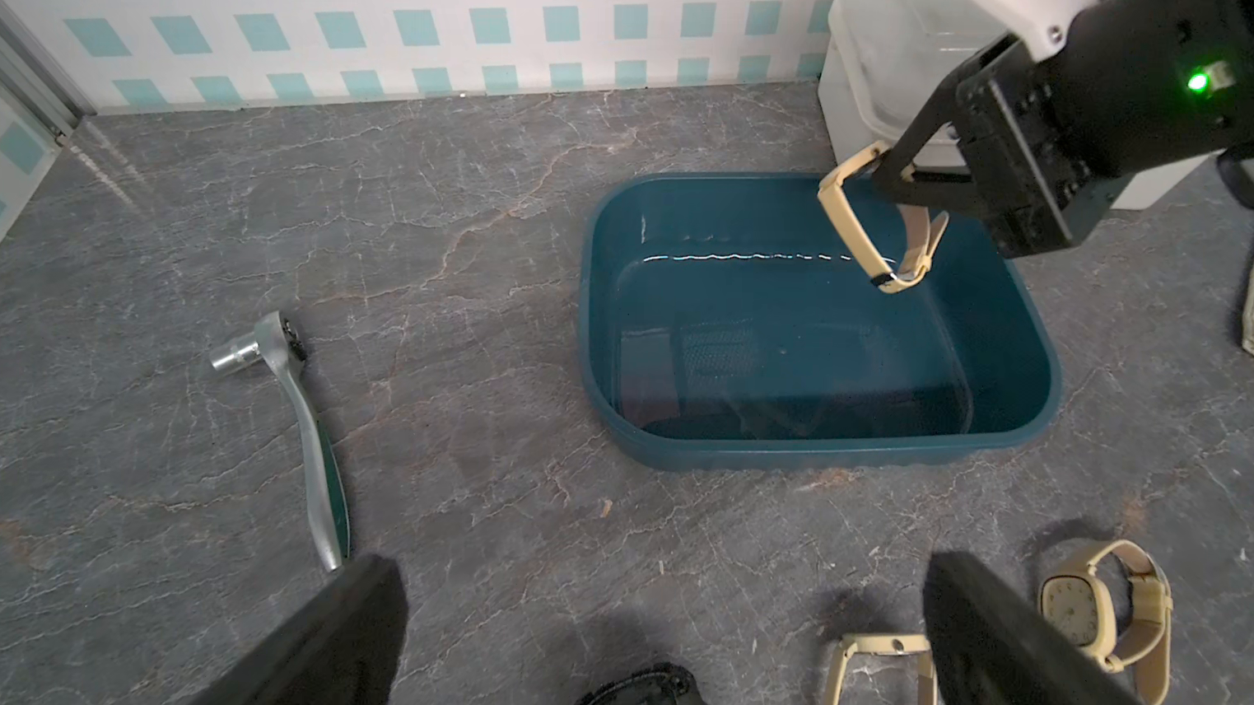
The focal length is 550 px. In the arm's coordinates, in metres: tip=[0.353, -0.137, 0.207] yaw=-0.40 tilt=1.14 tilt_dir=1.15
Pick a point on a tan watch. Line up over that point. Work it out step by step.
Tan watch: pixel (1073, 598)
Spot straight below the gripper: (639, 676)
Gap right in the image ~ 0.208 m
Gap up in the image ~ 0.029 m
Image right, in the arm's axes = (cos(yaw), sin(yaw)) = (cos(-0.40), sin(-0.40)) = (0.921, -0.389)
Image up, in the arm's axes = (-sin(yaw), cos(yaw)) = (0.389, 0.921)
Move = gap right * image right + gap up * image up = 0.208 * (0.921, -0.389) + 0.029 * (0.389, 0.921) = (0.203, -0.054) m
Target = tip + move = (0.353, -0.137) + (0.203, -0.054) = (0.556, -0.191) m
Distance to move = sqrt(0.203**2 + (-0.054)**2) = 0.210 m
Lined up to begin with (within 0.02 m)? 0.210 >= 0.02, so no
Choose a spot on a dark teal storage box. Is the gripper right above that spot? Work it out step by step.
Dark teal storage box: pixel (755, 361)
Spot straight below the gripper: (639, 676)
Gap right in the image ~ 0.070 m
Gap up in the image ~ 0.153 m
Image right, in the arm's axes = (cos(yaw), sin(yaw)) = (cos(-0.40), sin(-0.40)) = (0.921, -0.389)
Image up, in the arm's axes = (-sin(yaw), cos(yaw)) = (0.389, 0.921)
Move = gap right * image right + gap up * image up = 0.070 * (0.921, -0.389) + 0.153 * (0.389, 0.921) = (0.124, 0.114) m
Target = tip + move = (0.353, -0.137) + (0.124, 0.114) = (0.477, -0.023) m
Distance to move = sqrt(0.124**2 + 0.114**2) = 0.168 m
Lined up (within 0.02 m)? 0.168 >= 0.02, so no
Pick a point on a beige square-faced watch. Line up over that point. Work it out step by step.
Beige square-faced watch: pixel (892, 279)
Spot straight below the gripper: (639, 676)
Gap right in the image ~ 0.123 m
Gap up in the image ~ 0.150 m
Image right, in the arm's axes = (cos(yaw), sin(yaw)) = (cos(-0.40), sin(-0.40)) = (0.921, -0.389)
Image up, in the arm's axes = (-sin(yaw), cos(yaw)) = (0.389, 0.921)
Move = gap right * image right + gap up * image up = 0.123 * (0.921, -0.389) + 0.150 * (0.389, 0.921) = (0.172, 0.090) m
Target = tip + move = (0.353, -0.137) + (0.172, 0.090) = (0.525, -0.047) m
Distance to move = sqrt(0.172**2 + 0.090**2) = 0.194 m
Lined up to begin with (within 0.02 m)? 0.194 >= 0.02, so no
